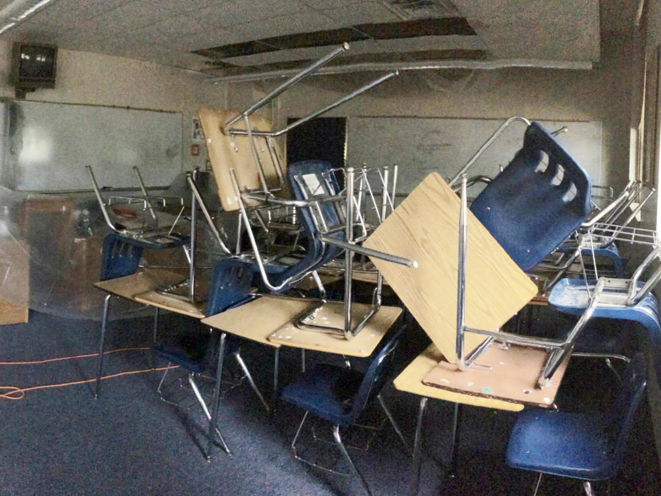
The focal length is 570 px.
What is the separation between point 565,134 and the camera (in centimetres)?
558

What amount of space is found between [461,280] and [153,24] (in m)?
4.08

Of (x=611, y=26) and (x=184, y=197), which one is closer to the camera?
(x=611, y=26)

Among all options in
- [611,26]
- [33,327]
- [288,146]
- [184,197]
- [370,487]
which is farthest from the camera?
[288,146]

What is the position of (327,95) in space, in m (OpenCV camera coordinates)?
(-0.03, -1.87, 6.97)

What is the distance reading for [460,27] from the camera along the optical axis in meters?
4.35

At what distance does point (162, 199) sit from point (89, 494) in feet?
7.27

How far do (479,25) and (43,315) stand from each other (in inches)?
160

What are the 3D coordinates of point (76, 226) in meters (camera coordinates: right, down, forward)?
(-1.98, -0.17, 4.49)

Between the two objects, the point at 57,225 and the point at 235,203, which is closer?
the point at 235,203

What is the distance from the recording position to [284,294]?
319 cm

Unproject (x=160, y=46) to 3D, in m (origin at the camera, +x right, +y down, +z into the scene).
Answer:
(-1.63, -1.94, 5.51)

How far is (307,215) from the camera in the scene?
2.14 meters

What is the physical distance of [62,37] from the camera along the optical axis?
5205mm

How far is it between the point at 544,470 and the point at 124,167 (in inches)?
216

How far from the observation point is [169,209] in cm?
537

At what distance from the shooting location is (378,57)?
5550 millimetres

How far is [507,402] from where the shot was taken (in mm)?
1517

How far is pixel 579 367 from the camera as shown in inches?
139

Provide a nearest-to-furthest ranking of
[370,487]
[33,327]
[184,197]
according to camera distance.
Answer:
1. [370,487]
2. [33,327]
3. [184,197]

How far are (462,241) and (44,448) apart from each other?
7.02ft

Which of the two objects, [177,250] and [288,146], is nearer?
[177,250]

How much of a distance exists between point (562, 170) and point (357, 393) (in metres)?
1.10
